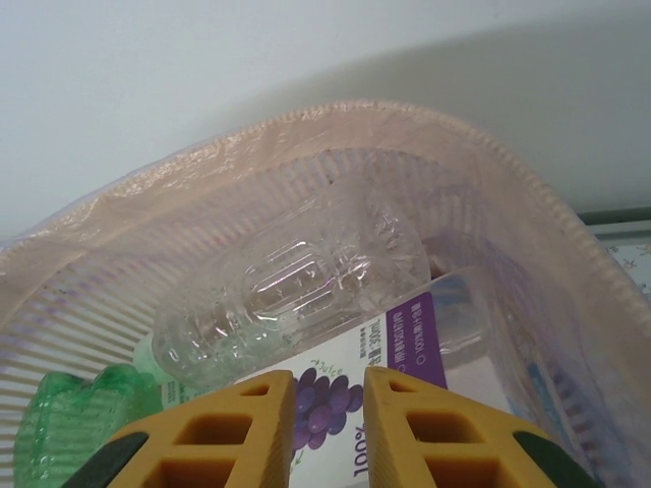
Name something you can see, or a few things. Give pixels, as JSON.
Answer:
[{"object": "clear ribbed bottle", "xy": [295, 285]}]

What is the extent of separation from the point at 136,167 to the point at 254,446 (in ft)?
1.370

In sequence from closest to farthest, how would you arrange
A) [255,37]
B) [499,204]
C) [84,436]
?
[499,204]
[84,436]
[255,37]

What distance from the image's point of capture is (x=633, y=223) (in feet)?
1.299

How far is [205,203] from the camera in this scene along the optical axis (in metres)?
0.185

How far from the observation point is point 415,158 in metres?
0.155

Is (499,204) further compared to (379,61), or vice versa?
(379,61)

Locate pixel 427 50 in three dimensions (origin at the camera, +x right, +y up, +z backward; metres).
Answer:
(0.069, 0.132, -0.272)

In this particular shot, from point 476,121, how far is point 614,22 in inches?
4.08

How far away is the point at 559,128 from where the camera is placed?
0.323 metres

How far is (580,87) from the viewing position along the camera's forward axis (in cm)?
28.8

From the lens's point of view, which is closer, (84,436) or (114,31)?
(84,436)

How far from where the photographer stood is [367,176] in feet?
0.577

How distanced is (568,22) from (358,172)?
7.38 inches

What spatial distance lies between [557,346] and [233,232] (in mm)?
149

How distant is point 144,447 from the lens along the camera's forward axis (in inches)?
2.36

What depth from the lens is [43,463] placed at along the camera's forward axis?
0.166 m

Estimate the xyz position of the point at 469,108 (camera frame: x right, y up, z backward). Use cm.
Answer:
(11.2, 10.6, -31.2)
